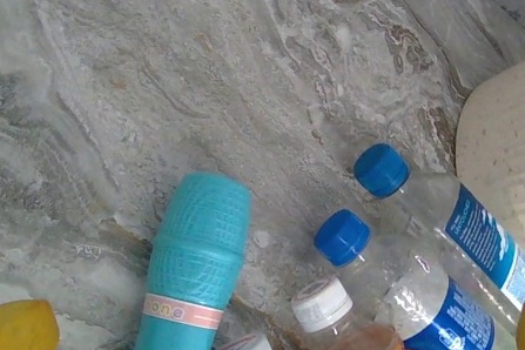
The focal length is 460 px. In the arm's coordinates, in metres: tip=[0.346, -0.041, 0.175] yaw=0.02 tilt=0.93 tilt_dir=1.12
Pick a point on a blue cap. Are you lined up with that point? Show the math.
Blue cap: pixel (381, 168)
Where the gripper would land, going straight down: (111, 320)
Error right in the picture ≈ 0.141 m
Error up in the picture ≈ 0.089 m
Picture right, in the arm's axes = (cos(yaw), sin(yaw)) = (cos(0.02), sin(0.02)) = (1.000, 0.020)
Picture up, in the arm's axes = (-sin(yaw), cos(yaw)) = (-0.020, 1.000)
Move = error right × picture right + error up × picture up = 0.141 × (1.000, 0.020) + 0.089 × (-0.020, 1.000) = (0.139, 0.092) m
Goal = tip + move = (0.346, -0.041) + (0.139, 0.092) = (0.485, 0.051) m
Length of the move = √(0.139² + 0.092²) = 0.167 m
Lined up (within 0.02 m)? 0.167 ≥ 0.02, so no
